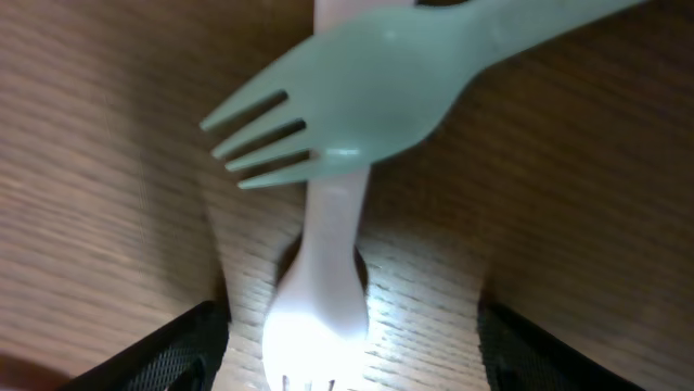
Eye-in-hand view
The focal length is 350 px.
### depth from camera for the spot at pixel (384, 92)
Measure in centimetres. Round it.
~7 centimetres

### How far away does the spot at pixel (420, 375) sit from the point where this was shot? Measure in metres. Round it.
~0.10 metres

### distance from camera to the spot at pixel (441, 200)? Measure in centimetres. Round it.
~8 centimetres

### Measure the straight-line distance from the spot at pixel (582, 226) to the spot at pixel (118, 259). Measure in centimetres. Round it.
~12 centimetres

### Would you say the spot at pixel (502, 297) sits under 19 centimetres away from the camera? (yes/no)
yes

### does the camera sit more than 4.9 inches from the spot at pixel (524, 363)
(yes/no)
no

